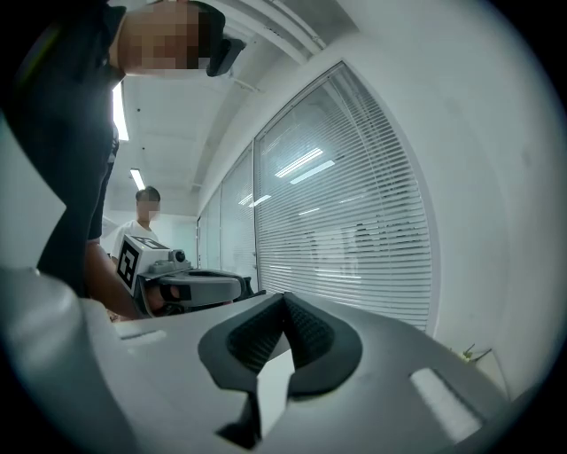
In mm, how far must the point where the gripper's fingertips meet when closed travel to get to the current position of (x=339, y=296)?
621

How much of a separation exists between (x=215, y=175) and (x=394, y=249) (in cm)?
311.9

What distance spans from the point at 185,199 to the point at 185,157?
1.89 meters

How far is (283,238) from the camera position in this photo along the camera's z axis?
0.92 meters

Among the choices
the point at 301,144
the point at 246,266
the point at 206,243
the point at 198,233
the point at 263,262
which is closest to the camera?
the point at 301,144

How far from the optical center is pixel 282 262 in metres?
0.91

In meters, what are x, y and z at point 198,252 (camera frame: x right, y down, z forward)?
(-2.766, 0.852, 3.895)

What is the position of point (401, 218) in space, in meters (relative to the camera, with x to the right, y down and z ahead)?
(0.469, -0.030, 0.430)

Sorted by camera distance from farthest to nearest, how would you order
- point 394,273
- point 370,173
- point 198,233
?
point 198,233 > point 370,173 > point 394,273

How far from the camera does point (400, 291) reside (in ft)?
1.29

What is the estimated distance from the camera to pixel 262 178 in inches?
47.15

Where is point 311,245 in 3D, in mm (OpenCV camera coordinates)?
(156, 107, 740)

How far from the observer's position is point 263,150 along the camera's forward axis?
4.117 ft

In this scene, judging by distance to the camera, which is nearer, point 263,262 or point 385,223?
point 385,223

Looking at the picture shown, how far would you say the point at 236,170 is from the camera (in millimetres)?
1731

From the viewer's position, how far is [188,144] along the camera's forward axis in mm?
2481

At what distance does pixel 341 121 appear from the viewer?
0.64 m

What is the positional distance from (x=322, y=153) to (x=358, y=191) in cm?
34.1

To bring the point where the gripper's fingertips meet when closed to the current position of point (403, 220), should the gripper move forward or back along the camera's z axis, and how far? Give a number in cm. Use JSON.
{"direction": "forward", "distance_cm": 31.8}

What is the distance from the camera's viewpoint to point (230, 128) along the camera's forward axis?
2270 millimetres

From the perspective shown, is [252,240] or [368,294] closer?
[368,294]

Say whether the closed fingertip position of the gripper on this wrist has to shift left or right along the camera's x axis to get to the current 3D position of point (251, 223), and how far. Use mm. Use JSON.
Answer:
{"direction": "left", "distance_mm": 305}

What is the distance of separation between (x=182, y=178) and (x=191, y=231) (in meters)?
1.81

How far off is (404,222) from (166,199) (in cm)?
583.5

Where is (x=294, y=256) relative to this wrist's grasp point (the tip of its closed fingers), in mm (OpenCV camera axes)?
(75, 140, 720)

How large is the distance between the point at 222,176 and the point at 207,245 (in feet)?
5.27
